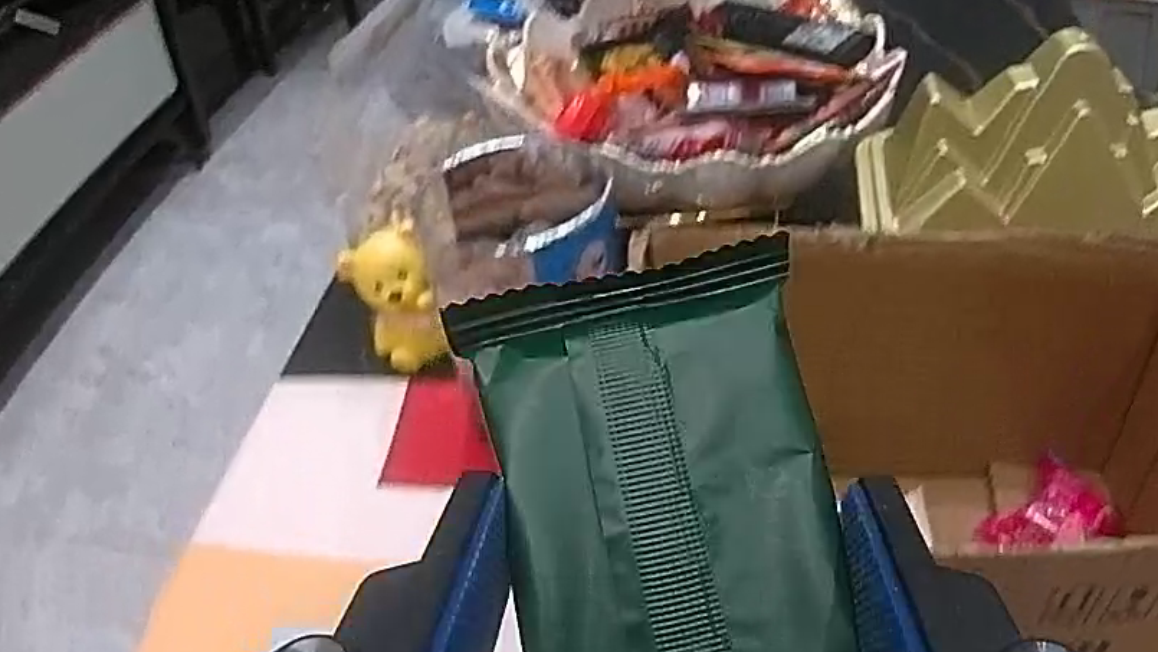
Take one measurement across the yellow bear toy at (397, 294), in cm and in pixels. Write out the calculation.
Actual size ≈ 8.6 cm
Edges: (367, 235), (432, 361)
Apparent size = √((432 - 367)² + (361 - 235)²) = 142 px
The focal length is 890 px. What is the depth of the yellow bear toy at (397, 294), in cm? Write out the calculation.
Distance from the camera = focal length × actual size / apparent size = 890 × 8.6 / 142 = 53.9 cm
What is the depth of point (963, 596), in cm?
9.1
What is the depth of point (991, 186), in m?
0.42
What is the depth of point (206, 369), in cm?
116.0
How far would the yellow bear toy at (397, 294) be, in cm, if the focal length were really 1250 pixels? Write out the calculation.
Distance from the camera = focal length × actual size / apparent size = 1250 × 8.6 / 142 = 75.7 cm
